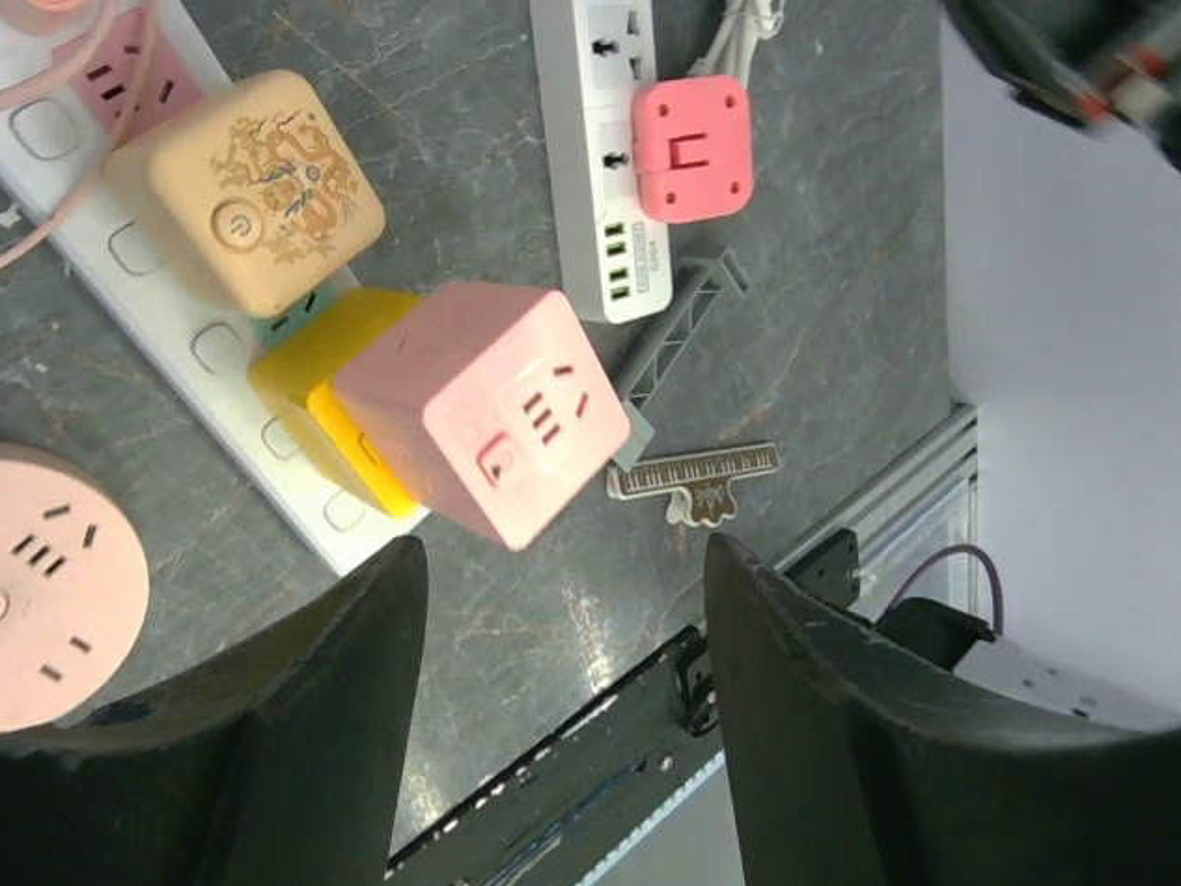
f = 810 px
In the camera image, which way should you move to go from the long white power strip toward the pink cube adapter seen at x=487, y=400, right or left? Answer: right
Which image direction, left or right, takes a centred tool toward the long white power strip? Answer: left
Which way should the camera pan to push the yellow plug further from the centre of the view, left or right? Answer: right
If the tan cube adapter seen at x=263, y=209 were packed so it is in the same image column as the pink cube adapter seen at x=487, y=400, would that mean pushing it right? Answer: yes
